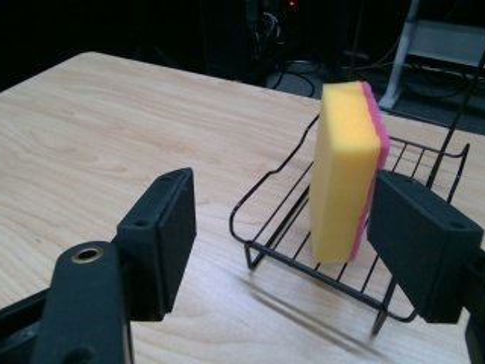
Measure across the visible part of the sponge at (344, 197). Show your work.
True span ≈ 12.5 cm
Edge pixels: (336, 262), (360, 81)
Apparent span = √((360 − 336)² + (262 − 81)²) = 183 px
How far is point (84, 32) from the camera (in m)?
1.290
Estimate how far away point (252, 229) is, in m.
0.314
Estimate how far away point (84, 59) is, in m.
0.625
